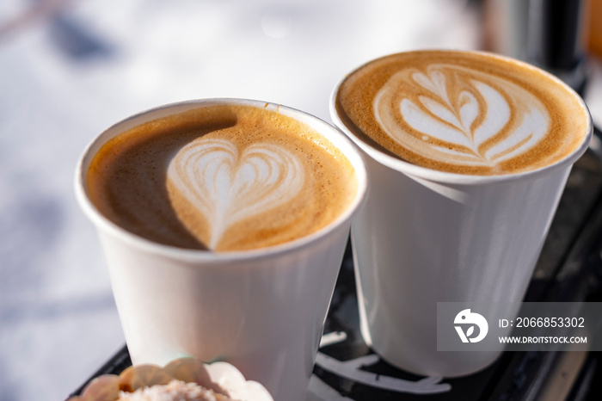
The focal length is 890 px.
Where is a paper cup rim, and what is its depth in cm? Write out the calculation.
Location: (218, 255)
Endpoints: (76, 188), (365, 177)
Size in the image = sqrt((365 - 76)**2 + (188 - 177)**2) = 289 px
Actual size ~ 8.7 cm
Depth = focal length * actual size / size in the image = 890 * 8.7 / 289 = 26.8 cm
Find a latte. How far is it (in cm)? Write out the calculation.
Location: (221, 180)
Endpoints: (87, 180), (355, 180)
Size in the image = 355 - 87 = 268 px
Actual size ~ 8.6 cm
Depth = focal length * actual size / size in the image = 890 * 8.6 / 268 = 28.6 cm
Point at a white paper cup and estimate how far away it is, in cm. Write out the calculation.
Location: (444, 249)
Endpoints: (366, 342), (578, 96)
Size in the image = sqrt((578 - 366)**2 + (342 - 96)**2) = 325 px
Actual size ~ 11.1 cm
Depth = focal length * actual size / size in the image = 890 * 11.1 / 325 = 30.4 cm
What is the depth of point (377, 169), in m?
0.297
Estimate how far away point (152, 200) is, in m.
0.278
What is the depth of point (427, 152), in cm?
30.2
